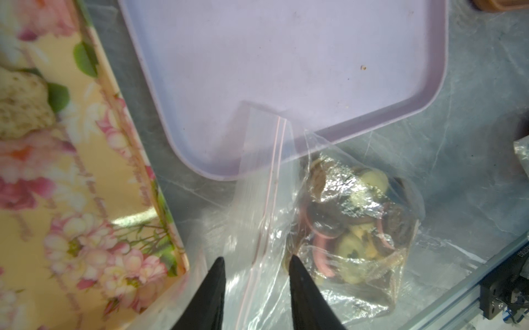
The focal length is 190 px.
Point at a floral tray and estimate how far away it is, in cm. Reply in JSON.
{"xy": [92, 257], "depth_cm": 10.8}
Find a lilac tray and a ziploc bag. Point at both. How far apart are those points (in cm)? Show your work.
Lilac tray: at (339, 64), depth ≈ 13.5 cm
Ziploc bag: at (316, 206), depth ≈ 14.0 cm
Gap in the image plane ≈ 10.0 cm
Depth gap = 14.0 - 13.5 = 0.5 cm
Total distance = √(gap in the image plane² + depth gap²) = √(10.0² + 0.5²) = 10.0 cm
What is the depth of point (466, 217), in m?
0.224
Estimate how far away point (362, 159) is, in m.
0.159
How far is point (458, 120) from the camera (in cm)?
19.0
